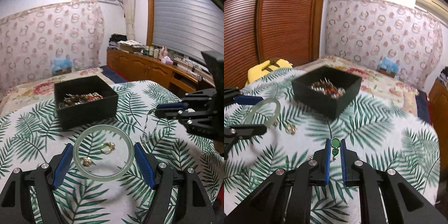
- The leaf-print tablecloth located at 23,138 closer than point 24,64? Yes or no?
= Yes
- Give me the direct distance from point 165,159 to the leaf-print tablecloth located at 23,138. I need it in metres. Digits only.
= 0.30
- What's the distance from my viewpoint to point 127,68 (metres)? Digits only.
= 1.73
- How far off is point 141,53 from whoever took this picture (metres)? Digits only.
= 1.53
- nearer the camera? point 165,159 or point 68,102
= point 165,159
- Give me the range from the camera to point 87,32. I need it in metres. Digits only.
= 1.56
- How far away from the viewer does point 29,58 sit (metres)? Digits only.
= 1.26
